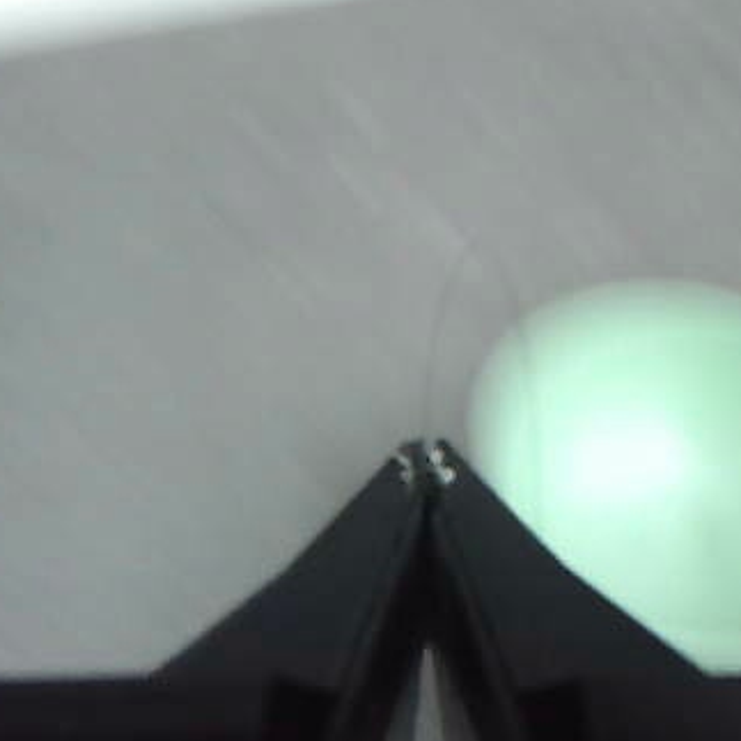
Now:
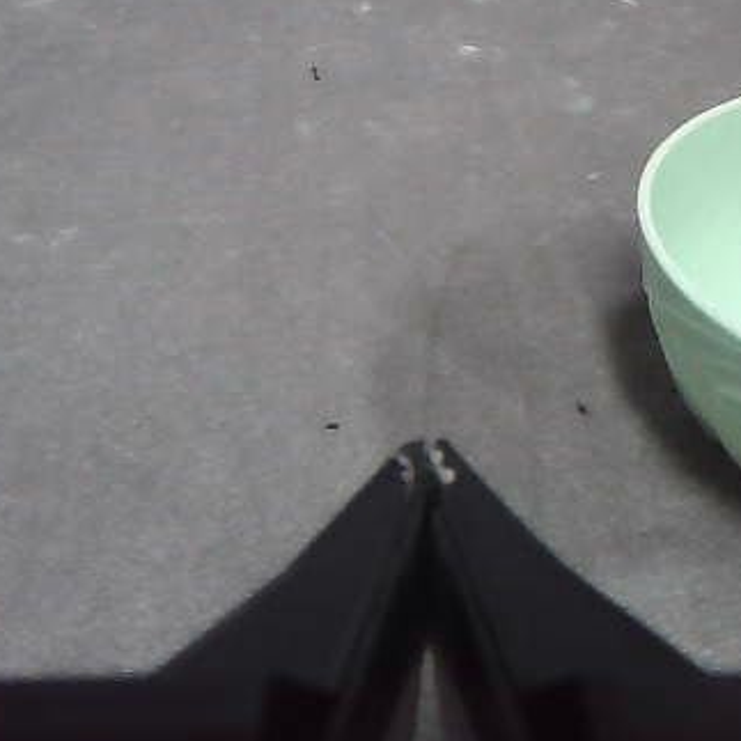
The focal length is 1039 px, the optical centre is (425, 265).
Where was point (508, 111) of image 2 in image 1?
[394, 262]
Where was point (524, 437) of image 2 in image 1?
hidden
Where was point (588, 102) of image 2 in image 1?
[459, 247]
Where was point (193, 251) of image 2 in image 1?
[154, 433]
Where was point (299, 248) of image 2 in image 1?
[238, 424]
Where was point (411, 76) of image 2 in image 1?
[314, 227]
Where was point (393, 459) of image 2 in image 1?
on the gripper
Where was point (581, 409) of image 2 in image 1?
hidden
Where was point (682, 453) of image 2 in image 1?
hidden
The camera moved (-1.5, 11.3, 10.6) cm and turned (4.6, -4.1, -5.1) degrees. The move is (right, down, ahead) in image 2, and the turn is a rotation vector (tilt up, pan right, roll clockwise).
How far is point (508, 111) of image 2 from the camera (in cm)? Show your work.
Same point in image 1: (394, 262)
Lens distortion: small
Corrected for the turn = (394, 262) rotated by (-4.6, 4.1, 5.1) degrees = (465, 346)
Disparity in y = 346 − 111 = 235 px
Pixels from centre = 346 − 265 = 81 px
Depth = (focal length × move down − pixels from centre × move ahead) / disparity = (1039 × 11.3 − 81 × 10.6) / 235 = (11740.7 − 858.6) / 235 = 10882.1 / 235 = 46.3 cm
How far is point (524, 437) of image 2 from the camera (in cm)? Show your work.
Same point in image 1: hidden, so can't triangulate
Depth by eye ≈ 29.7 cm
